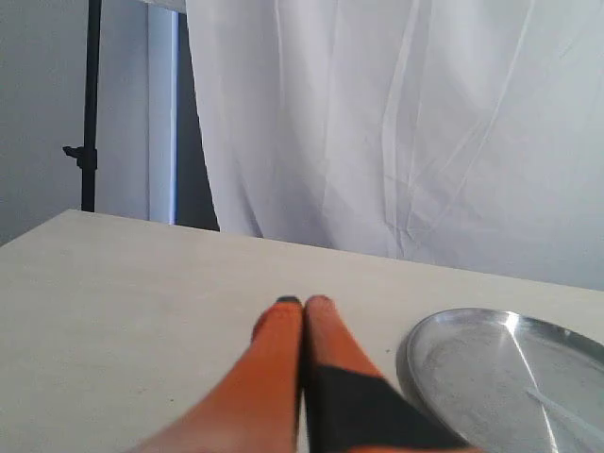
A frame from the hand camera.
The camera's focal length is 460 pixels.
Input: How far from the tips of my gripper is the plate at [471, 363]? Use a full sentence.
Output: From the end effector fingertips to the plate at [471, 363] it is 38.2 centimetres.
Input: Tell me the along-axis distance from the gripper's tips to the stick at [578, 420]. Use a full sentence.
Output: Only counting the approach direction, the stick at [578, 420] is forward of the fingertip plane by 20.4 centimetres.
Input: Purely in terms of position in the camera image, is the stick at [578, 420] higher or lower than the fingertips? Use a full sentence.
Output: The stick at [578, 420] is lower in the camera image.
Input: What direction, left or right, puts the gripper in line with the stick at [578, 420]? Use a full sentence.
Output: To reach the stick at [578, 420], the hand has to go right.
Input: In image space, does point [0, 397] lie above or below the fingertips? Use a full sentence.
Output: In the photo, point [0, 397] is below the fingertips.
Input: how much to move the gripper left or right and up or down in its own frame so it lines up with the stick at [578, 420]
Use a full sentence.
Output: To line the gripper up with the stick at [578, 420] in its own frame, it should move 23.1 centimetres right and 23.6 centimetres down.
